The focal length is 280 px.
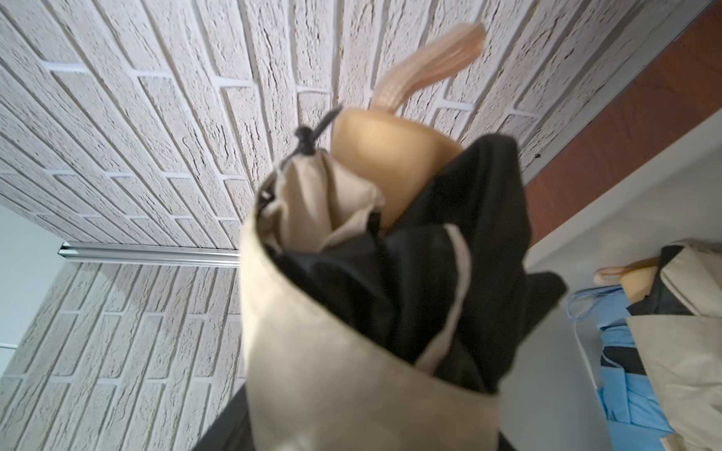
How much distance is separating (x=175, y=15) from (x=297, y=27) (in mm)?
118

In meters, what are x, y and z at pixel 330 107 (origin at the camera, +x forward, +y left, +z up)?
(0.345, 0.039, 0.139)

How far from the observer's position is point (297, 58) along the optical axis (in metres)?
0.29

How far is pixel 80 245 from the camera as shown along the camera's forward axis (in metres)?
0.69

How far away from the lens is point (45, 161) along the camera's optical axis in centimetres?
43.0

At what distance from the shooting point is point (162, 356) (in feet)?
2.05

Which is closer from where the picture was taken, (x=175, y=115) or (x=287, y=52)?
(x=287, y=52)

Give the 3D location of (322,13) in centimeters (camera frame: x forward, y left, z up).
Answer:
(25.5, 3.6, 18.7)

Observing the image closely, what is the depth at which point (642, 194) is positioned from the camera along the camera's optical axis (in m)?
0.14

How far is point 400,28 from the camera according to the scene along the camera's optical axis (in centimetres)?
26.2

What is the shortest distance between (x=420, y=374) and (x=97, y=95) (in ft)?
1.55

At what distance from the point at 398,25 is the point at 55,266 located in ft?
3.11

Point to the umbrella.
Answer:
[334, 381]

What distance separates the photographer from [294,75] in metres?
0.31

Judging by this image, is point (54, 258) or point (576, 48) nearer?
point (576, 48)

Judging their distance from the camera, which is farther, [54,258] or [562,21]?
[54,258]

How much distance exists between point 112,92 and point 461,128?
0.45 metres

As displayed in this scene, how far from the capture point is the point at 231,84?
0.32 meters
